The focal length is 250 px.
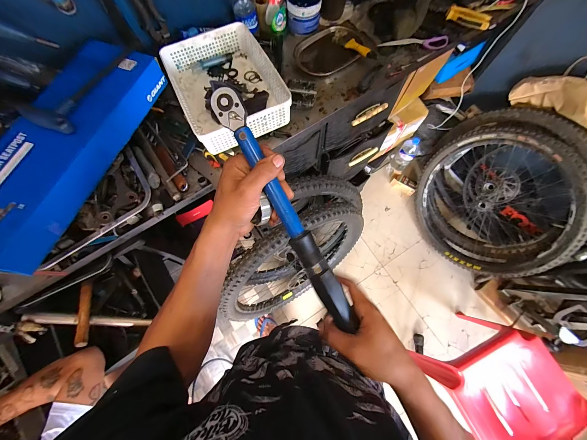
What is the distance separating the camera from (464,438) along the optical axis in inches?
11.64

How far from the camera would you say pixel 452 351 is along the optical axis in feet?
4.10

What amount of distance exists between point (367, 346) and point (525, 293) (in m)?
1.33

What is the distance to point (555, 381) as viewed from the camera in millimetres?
877

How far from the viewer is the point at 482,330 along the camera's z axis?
4.139ft

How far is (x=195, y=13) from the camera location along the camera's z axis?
664 mm

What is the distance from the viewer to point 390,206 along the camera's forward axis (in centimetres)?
149.8

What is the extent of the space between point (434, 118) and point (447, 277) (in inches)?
32.81

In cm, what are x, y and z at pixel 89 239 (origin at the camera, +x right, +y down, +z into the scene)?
(-42.5, 4.1, 52.7)

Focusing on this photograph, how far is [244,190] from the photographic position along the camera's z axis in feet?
0.96

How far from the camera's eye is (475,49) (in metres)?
1.06

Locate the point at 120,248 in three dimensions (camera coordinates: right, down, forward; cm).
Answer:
(-46.6, 7.6, 68.3)

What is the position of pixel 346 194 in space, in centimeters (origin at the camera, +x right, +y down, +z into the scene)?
(20.4, -10.0, 97.6)

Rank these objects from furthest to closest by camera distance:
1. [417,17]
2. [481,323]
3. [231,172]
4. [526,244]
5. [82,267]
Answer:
[481,323] → [526,244] → [417,17] → [82,267] → [231,172]

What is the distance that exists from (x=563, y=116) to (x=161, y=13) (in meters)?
1.36

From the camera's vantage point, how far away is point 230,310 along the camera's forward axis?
92.1 cm

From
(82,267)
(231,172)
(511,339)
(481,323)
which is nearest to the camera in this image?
(231,172)

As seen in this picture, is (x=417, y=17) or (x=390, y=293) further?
(x=390, y=293)

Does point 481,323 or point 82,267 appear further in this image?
point 481,323

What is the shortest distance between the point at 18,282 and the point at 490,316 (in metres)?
1.82

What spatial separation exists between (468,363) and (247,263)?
34.18 inches

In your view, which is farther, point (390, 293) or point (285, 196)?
point (390, 293)

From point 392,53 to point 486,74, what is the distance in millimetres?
671
